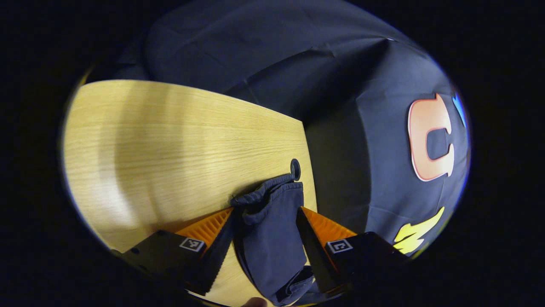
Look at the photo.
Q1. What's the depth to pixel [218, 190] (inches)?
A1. 5.2 inches

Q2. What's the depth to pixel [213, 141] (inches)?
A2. 5.4 inches

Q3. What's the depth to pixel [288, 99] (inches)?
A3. 16.4 inches

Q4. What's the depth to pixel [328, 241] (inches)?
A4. 2.7 inches

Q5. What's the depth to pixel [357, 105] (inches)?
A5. 11.7 inches

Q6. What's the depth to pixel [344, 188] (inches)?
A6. 14.1 inches

